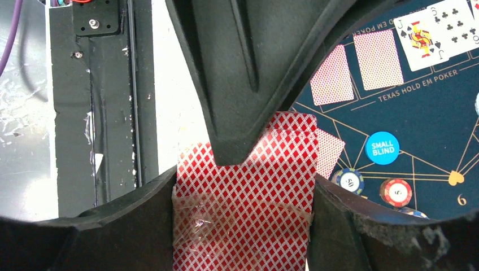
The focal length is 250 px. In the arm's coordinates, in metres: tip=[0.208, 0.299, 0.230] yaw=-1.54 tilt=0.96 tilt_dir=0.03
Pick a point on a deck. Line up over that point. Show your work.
Deck: at (248, 180)
Where the gripper would land: (240, 168)
Gap right in the image ≈ 0.004 m
Gap up in the image ≈ -0.004 m
Image right, in the arm's axes = (cos(yaw), sin(yaw)) = (cos(-1.54), sin(-1.54)) = (0.031, -1.000)
Image up, in the arm's axes = (-sin(yaw), cos(yaw)) = (1.000, 0.031)
Move = gap right * image right + gap up * image up = 0.004 * (0.031, -1.000) + (-0.004) * (1.000, 0.031) = (-0.004, -0.004) m
Target = tip + move = (0.208, 0.299) + (-0.004, -0.004) = (0.204, 0.295) m
Distance to move = sqrt((-0.004)^2 + (-0.004)^2) = 0.006 m
Lined up before the move (within 0.02 m)? 0.006 < 0.02, so yes
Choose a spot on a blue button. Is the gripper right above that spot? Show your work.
Blue button: at (382, 148)
Where the gripper would land: (240, 168)
Gap right in the image ≈ 0.211 m
Gap up in the image ≈ 0.021 m
Image right, in the arm's axes = (cos(yaw), sin(yaw)) = (cos(-1.54), sin(-1.54)) = (0.031, -1.000)
Image up, in the arm's axes = (-sin(yaw), cos(yaw)) = (1.000, 0.031)
Move = gap right * image right + gap up * image up = 0.211 * (0.031, -1.000) + 0.021 * (1.000, 0.031) = (0.028, -0.210) m
Target = tip + move = (0.208, 0.299) + (0.028, -0.210) = (0.236, 0.089) m
Distance to move = sqrt(0.028^2 + (-0.210)^2) = 0.212 m
Lined up (within 0.02 m)? 0.212 >= 0.02, so no
